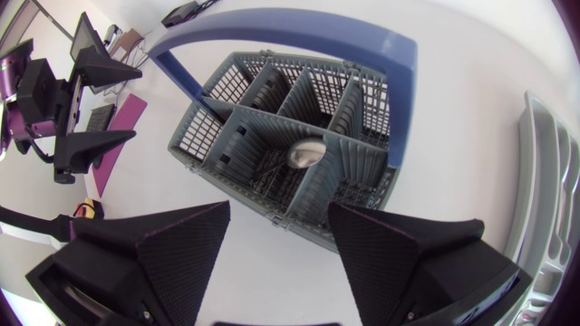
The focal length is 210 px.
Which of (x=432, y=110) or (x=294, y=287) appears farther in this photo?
(x=432, y=110)

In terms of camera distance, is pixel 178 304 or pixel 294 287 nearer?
pixel 178 304

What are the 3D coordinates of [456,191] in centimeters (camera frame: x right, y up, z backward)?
(22.0, -4.9, -18.7)

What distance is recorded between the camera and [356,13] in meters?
0.373

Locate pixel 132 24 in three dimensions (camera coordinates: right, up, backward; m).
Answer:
(-1.392, 1.197, -1.263)

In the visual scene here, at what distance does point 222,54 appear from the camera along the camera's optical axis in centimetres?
46.6

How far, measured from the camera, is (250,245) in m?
0.255

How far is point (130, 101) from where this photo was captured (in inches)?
23.57

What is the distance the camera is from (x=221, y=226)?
0.095 meters

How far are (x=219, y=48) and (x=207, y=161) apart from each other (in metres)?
0.411

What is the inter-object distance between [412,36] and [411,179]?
0.954 feet

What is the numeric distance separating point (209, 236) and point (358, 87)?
0.180m

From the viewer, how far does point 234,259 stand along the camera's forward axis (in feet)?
0.833

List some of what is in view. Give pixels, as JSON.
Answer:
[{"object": "organizer", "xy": [544, 172]}]

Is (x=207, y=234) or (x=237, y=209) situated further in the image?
(x=237, y=209)

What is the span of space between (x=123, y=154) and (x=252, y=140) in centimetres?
48.6

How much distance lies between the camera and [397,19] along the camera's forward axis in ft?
1.074

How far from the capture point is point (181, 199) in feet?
1.074
